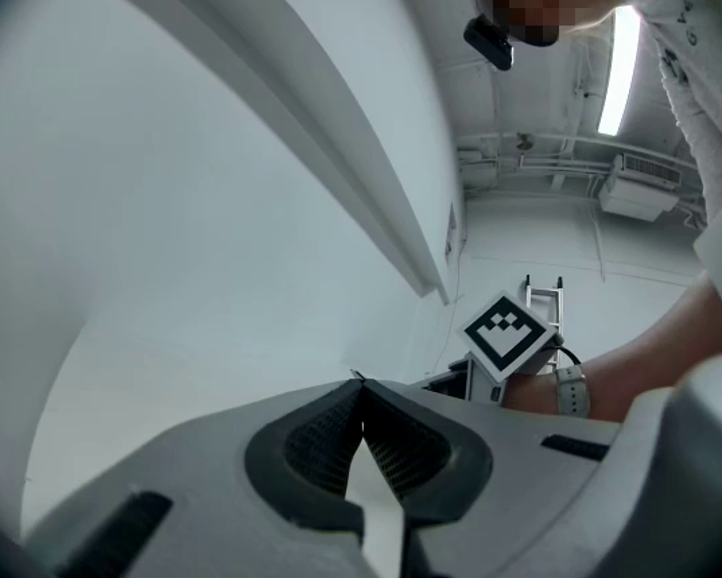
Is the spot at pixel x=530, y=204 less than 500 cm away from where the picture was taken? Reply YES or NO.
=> YES
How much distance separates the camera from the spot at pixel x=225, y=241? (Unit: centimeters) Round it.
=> 40 cm from the camera.
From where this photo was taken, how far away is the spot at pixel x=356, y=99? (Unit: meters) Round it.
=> 0.42 m.
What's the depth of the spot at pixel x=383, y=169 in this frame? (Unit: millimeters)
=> Maybe 654 mm.
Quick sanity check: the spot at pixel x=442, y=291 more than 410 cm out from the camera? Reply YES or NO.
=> NO
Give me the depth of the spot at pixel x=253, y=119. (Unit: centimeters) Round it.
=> 37 cm, roughly.
